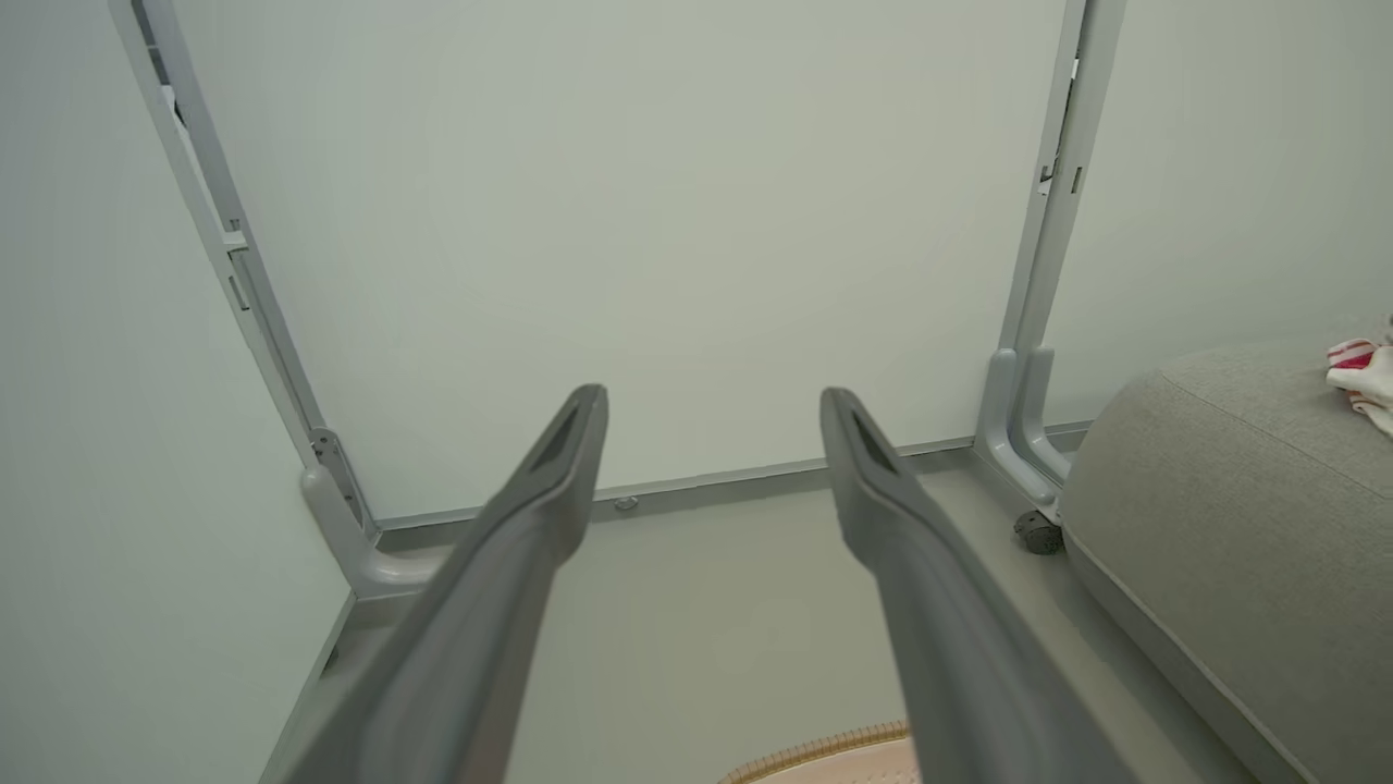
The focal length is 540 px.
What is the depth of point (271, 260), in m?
0.550
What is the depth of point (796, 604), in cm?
66.7
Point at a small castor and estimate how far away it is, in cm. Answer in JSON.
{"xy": [1037, 531], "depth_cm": 70.9}
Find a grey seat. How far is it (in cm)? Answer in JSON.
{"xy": [1225, 507], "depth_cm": 42.8}
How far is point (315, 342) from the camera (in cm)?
59.6
